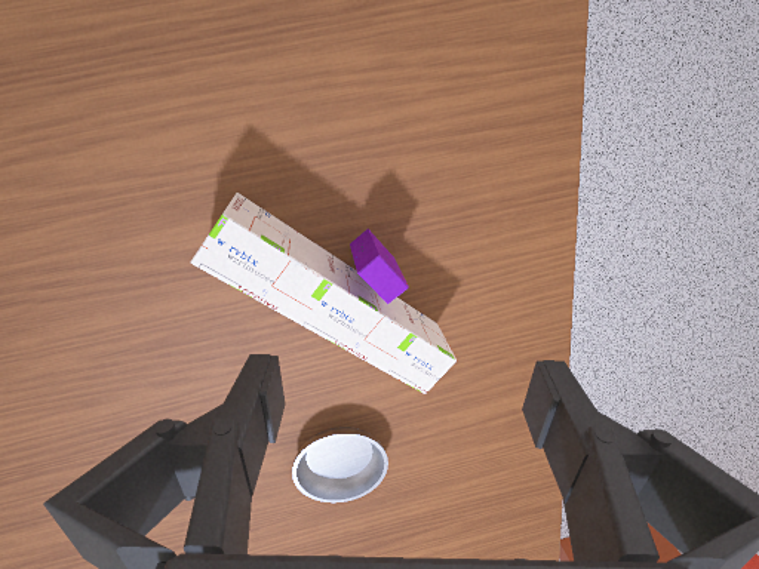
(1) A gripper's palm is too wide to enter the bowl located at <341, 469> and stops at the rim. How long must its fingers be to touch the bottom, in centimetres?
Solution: ~1.7 cm
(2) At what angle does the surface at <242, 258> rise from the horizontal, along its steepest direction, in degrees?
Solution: ~0 degrees
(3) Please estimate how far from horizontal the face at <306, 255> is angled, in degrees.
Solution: ~90 degrees
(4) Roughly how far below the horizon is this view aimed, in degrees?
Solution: ~63 degrees
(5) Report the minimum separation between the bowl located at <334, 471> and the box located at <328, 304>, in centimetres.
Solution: ~8.3 cm
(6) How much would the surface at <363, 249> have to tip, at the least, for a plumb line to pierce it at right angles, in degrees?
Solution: ~90 degrees
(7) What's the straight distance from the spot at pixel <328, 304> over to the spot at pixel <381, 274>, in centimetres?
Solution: ~4.1 cm
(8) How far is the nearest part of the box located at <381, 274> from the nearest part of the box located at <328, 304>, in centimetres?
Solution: ~0.8 cm
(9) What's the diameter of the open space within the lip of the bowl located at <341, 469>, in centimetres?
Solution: ~8.3 cm
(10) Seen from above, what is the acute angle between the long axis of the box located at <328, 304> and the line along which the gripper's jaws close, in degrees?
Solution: ~37 degrees
